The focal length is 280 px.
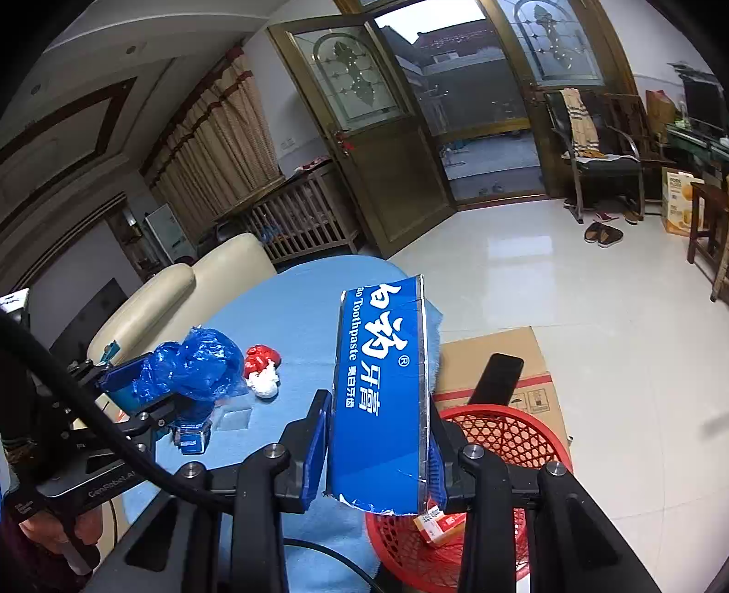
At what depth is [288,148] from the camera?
8.770 feet

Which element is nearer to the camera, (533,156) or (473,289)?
(473,289)

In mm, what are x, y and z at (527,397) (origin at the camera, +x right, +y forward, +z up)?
(294, 423, -175)

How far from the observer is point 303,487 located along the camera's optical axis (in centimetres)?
6.3

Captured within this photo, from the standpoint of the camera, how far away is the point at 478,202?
2481mm

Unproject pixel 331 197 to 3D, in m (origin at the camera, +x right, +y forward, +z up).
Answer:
(-0.268, 2.189, 0.806)

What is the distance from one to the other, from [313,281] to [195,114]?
134.29 inches

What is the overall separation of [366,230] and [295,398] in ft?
6.249

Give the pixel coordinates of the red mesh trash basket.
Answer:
(508,435)

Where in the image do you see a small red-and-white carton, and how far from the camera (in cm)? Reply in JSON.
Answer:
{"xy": [437, 525], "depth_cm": 25.5}

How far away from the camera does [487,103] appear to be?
1.897 meters

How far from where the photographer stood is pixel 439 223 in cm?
243.7

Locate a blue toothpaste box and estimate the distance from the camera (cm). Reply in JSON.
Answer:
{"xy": [381, 389], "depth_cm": 10.0}

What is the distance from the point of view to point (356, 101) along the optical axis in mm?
1755

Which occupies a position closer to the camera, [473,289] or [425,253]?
[473,289]

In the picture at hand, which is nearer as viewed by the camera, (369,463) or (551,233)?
(369,463)

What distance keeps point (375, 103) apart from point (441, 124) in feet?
2.352

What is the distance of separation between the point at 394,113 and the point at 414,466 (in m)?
2.419

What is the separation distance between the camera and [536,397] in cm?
41.5

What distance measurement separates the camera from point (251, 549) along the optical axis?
38 millimetres

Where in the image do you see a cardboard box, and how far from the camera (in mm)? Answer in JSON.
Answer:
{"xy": [476, 356], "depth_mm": 547}
